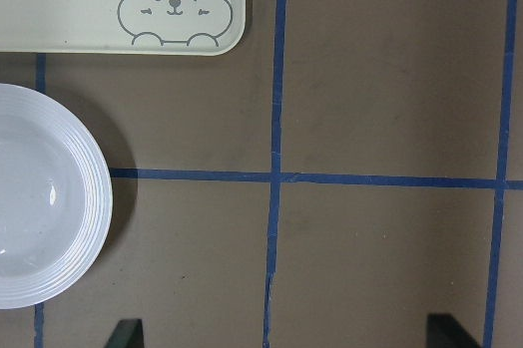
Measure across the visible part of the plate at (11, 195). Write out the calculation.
Actual size: about 22.3 cm
Edges: (19, 86), (19, 307)
Size in the image = 307 - 86 = 221 px
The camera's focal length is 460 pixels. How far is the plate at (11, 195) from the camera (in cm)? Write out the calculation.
Distance = focal length * actual size / size in the image = 460 * 22.3 / 221 = 46.4 cm
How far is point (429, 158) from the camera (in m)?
0.486
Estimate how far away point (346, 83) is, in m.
0.479
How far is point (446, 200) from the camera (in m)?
0.490
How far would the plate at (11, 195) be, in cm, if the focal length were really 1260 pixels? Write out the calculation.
Distance = focal length * actual size / size in the image = 1260 * 22.3 / 221 = 127.1 cm
